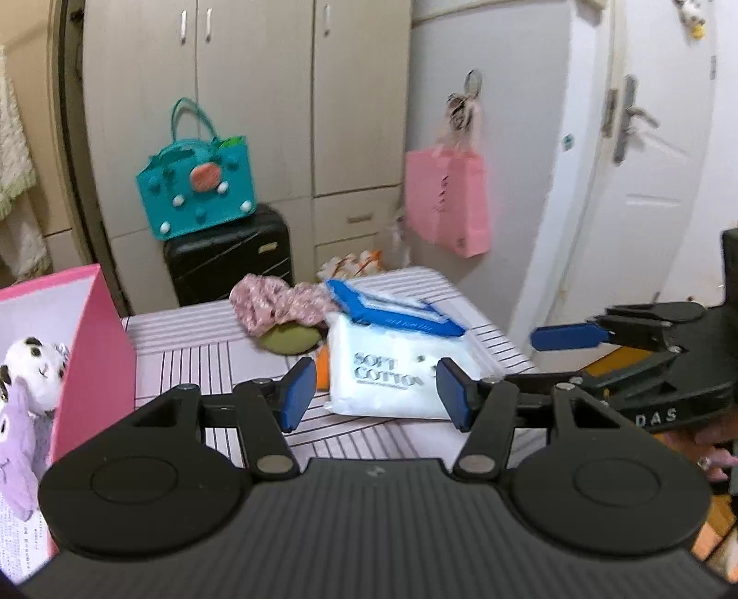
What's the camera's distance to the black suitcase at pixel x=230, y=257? 0.854 m from the camera.
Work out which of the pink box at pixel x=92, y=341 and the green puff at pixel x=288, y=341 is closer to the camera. I'd say the pink box.
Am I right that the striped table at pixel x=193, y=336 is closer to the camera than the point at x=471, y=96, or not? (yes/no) Yes
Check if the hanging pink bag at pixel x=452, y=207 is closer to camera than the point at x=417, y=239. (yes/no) Yes
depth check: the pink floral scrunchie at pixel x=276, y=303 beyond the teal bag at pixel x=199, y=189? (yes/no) No
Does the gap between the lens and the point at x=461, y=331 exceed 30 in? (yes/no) No
